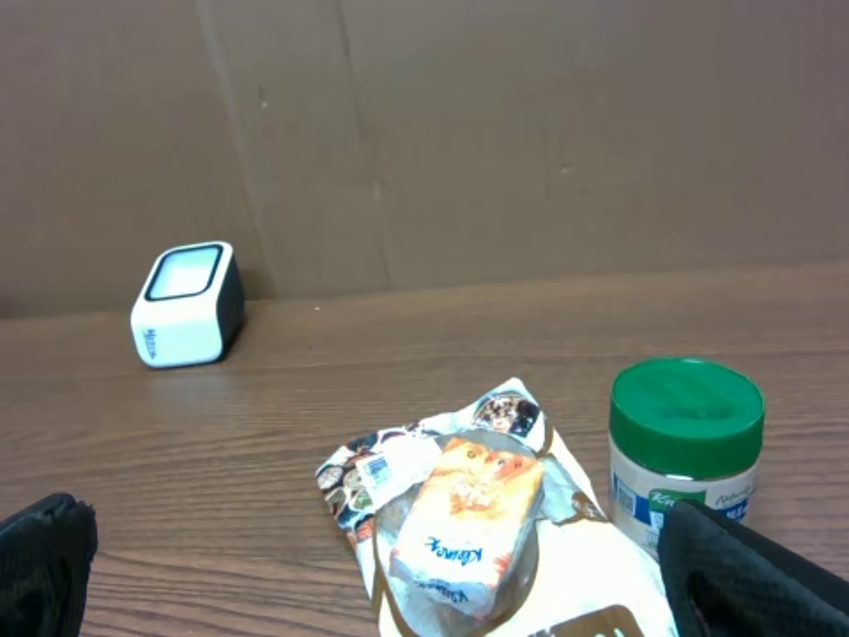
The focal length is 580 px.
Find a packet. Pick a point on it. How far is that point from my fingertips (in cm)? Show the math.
Where the fingertips would meet: at (386, 527), depth ~ 9.5 cm
Packet: at (572, 581), depth ~ 25.0 cm
Ahead = object depth - fingertip depth = 25.0 - 9.5 = 15.5 cm
Right of the fingertips ~ 8.1 cm
Down from the fingertips ~ 8.1 cm
Straight-line distance = sqrt(ahead**2 + right**2 + down**2) = sqrt(15.5**2 + 8.1**2 + 8.1**2) = 19.3 cm
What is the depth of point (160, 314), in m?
0.550
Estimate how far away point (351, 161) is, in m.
0.597
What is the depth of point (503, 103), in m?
0.538
